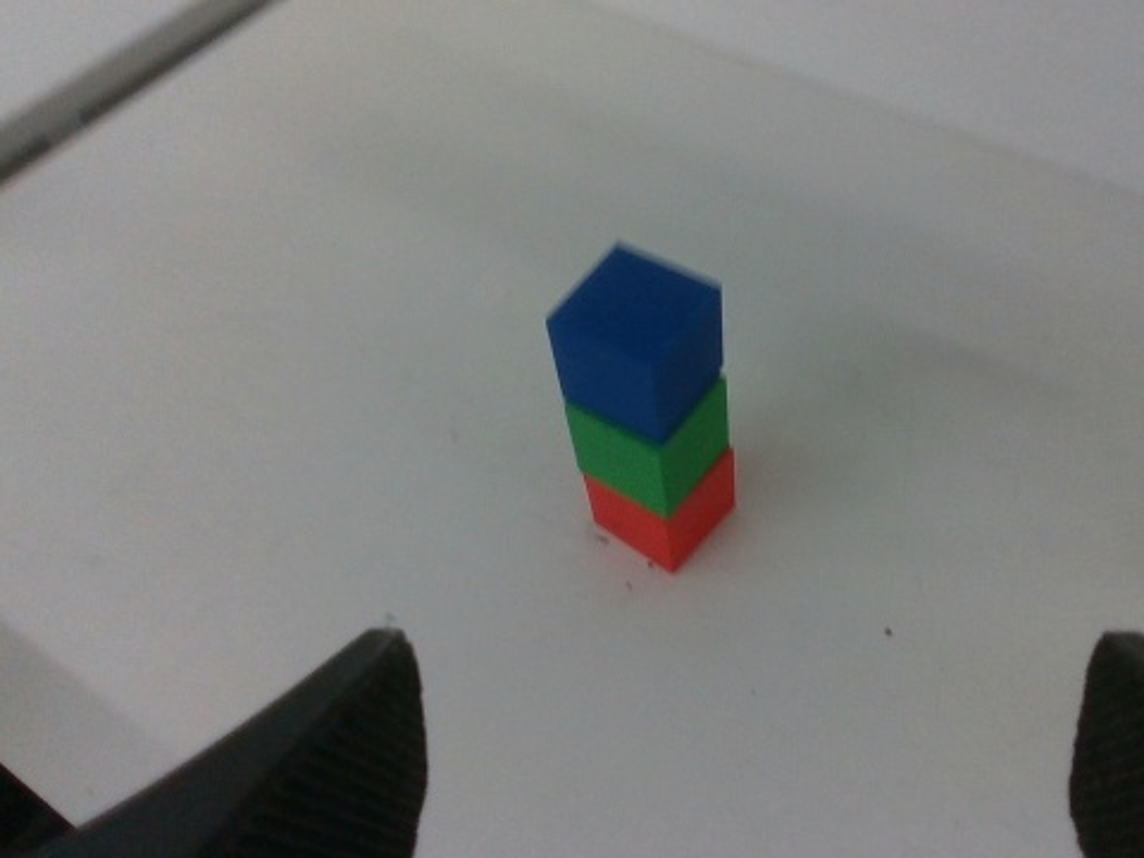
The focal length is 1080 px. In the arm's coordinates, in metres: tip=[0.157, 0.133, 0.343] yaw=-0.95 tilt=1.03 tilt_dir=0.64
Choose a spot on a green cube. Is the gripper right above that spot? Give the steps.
Green cube: pixel (651, 473)
Where the gripper would land: below the picture
Error right in the picture ≈ -0.030 m
Error up in the picture ≈ 0.222 m
Picture right, in the arm's axes = (cos(yaw), sin(yaw)) = (cos(-0.95), sin(-0.95)) = (0.582, -0.813)
Picture up, in the arm's axes = (-sin(yaw), cos(yaw)) = (0.813, 0.582)
Move = error right × picture right + error up × picture up = -0.030 × (0.582, -0.813) + 0.222 × (0.813, 0.582) = (0.163, 0.154) m
Target = tip + move = (0.157, 0.133) + (0.163, 0.154) = (0.320, 0.287) m
Length of the move = √(0.163² + 0.154²) = 0.224 m
Lined up (within 0.02 m)? 0.224 ≥ 0.02, so no
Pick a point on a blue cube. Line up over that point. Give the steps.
Blue cube: pixel (635, 325)
Where the gripper would land: below the picture
Error right in the picture ≈ -0.032 m
Error up in the picture ≈ 0.237 m
Picture right, in the arm's axes = (cos(yaw), sin(yaw)) = (cos(-0.95), sin(-0.95)) = (0.582, -0.813)
Picture up, in the arm's axes = (-sin(yaw), cos(yaw)) = (0.813, 0.582)
Move = error right × picture right + error up × picture up = -0.032 × (0.582, -0.813) + 0.237 × (0.813, 0.582) = (0.174, 0.164) m
Target = tip + move = (0.157, 0.133) + (0.174, 0.164) = (0.331, 0.297) m
Length of the move = √(0.174² + 0.164²) = 0.239 m
Lined up already (within 0.02 m)? 0.239 ≥ 0.02, so no
